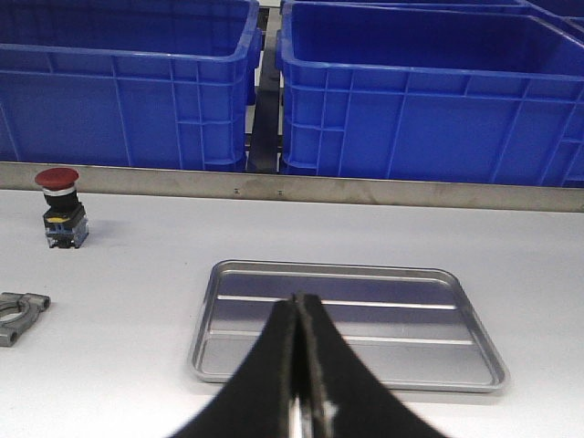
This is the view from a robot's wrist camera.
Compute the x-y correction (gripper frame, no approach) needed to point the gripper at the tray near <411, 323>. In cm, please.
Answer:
The in-plane displacement from the gripper axis to the tray near <411, 323> amounts to 10.0 cm to the right and 15.8 cm down.
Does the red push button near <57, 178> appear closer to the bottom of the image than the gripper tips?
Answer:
No.
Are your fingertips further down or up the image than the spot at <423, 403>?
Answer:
In the image, the fingertips appear further up.
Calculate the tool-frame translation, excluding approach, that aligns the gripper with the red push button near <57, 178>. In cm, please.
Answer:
The in-plane displacement from the gripper axis to the red push button near <57, 178> amounts to 23.0 cm to the left and 5.6 cm down.
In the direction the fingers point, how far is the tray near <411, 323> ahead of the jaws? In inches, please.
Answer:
Roughly 9.1 in ahead of the tips.
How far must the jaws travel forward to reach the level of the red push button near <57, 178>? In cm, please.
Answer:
32.2 cm.
